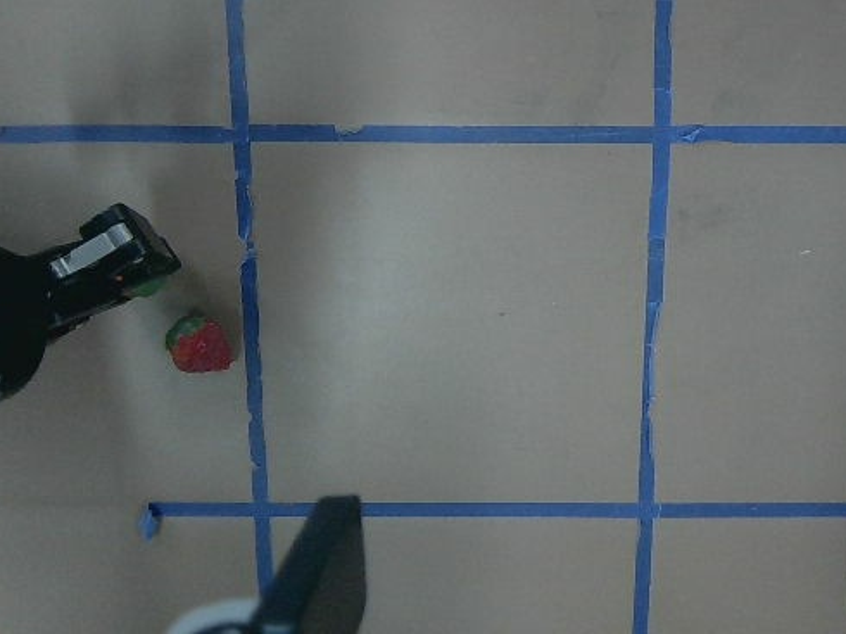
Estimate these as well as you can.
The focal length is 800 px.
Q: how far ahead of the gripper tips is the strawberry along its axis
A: ~293 millimetres
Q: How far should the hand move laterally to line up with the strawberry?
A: Left: 211 millimetres
